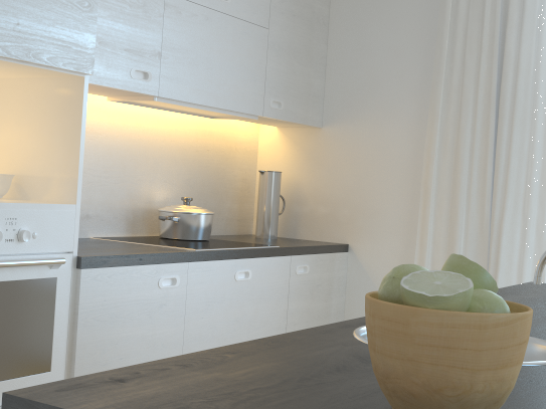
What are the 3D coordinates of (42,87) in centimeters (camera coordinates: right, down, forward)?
(-78, -40, 299)

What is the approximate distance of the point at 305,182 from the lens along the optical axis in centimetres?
477

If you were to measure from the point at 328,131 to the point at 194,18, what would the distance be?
1.25m

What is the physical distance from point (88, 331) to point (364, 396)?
75.9 inches

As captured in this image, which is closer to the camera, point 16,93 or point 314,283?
point 16,93

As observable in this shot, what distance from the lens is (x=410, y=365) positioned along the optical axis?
3.46ft

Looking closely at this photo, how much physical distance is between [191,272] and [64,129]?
82 centimetres

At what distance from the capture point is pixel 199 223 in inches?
158

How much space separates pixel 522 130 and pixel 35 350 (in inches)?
95.6

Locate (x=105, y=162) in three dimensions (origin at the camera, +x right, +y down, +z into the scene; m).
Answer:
(-0.73, -0.18, 3.85)

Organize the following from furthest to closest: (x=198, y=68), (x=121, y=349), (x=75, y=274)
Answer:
(x=198, y=68) > (x=121, y=349) > (x=75, y=274)

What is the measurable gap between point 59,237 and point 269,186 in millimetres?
1914

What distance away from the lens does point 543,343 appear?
1765mm

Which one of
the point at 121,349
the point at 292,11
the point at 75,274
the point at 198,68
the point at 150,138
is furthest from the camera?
the point at 292,11

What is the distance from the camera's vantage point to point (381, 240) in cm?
454

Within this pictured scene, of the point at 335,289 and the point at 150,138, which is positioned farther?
the point at 335,289

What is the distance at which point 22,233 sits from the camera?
2.69 m

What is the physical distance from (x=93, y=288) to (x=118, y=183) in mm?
1039

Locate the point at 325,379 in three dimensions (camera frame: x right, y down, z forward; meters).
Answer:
(0.07, 0.25, 1.29)

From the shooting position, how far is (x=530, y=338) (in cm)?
180

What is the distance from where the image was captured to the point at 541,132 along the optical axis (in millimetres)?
4057

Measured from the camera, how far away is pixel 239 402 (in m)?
1.11

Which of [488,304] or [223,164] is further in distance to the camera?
[223,164]
